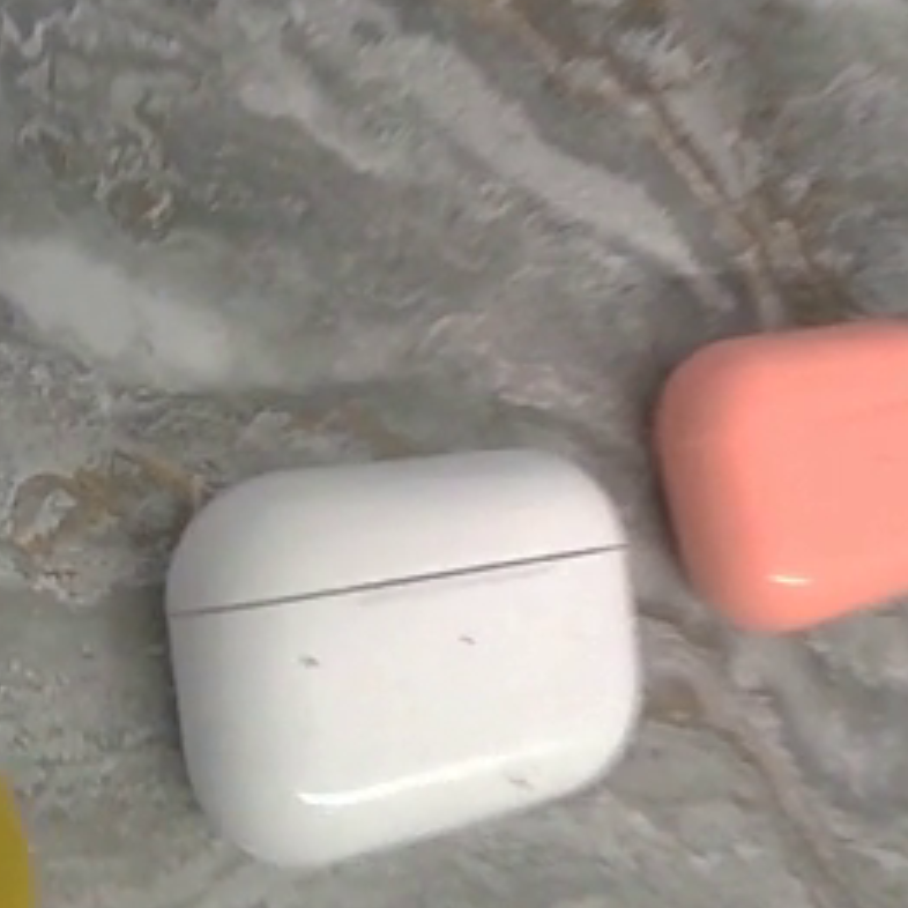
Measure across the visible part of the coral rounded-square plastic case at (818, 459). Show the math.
True size ≈ 4.3 cm
Edges: (792, 330), (849, 612)
Size in pixels = sqrt((849 - 792)^2 + (612 - 330)^2) = 288 px
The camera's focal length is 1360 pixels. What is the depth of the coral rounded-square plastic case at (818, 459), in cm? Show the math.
Depth = focal length * true size / size in pixels = 1360 * 4.3 / 288 = 20.3 cm
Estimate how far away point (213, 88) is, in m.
0.178
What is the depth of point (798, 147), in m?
0.244
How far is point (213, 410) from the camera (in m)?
0.169
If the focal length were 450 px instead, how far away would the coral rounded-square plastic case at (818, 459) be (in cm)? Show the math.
Depth = focal length * true size / size in pixels = 450 * 4.3 / 288 = 6.7 cm
